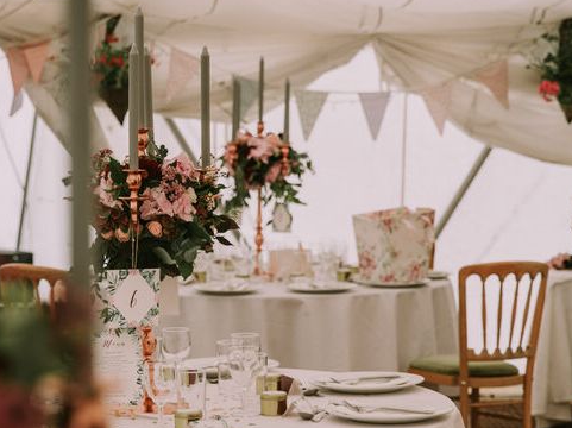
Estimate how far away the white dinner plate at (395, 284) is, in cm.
563.3
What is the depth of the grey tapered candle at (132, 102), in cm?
254.1
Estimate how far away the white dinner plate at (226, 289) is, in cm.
535.9
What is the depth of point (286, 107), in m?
5.725
